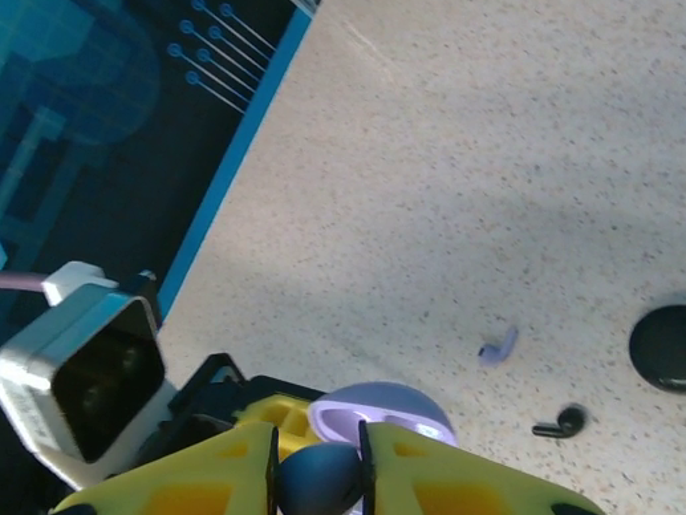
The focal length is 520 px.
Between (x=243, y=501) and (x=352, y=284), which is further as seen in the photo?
(x=352, y=284)

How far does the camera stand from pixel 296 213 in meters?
0.592

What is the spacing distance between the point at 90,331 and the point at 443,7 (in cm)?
53.1

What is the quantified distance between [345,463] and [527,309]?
0.310 m

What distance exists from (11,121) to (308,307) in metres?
0.432

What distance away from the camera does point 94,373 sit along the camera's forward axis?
5.94 inches

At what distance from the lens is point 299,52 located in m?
0.731

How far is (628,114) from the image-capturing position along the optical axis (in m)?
0.375

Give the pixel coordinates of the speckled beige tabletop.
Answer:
(523, 132)

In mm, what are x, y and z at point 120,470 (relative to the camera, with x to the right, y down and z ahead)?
(-81, 78, 184)

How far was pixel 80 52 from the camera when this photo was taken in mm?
630

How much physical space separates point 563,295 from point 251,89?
0.594 m

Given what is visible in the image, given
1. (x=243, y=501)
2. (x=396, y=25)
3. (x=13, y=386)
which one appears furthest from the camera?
(x=396, y=25)

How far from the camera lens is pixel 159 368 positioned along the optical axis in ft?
0.588

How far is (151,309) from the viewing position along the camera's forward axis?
0.612 feet

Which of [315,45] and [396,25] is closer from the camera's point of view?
[396,25]

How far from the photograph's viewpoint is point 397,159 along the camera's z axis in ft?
1.686

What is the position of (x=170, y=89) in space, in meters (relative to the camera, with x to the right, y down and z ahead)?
(-0.242, -0.236, 0.713)
